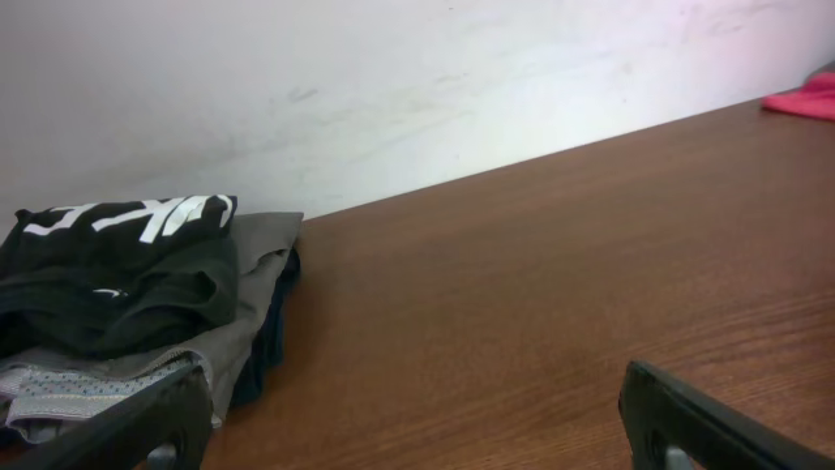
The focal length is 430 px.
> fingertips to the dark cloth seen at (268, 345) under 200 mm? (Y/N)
N
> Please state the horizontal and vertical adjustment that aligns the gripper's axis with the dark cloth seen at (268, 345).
132 mm left / 176 mm down
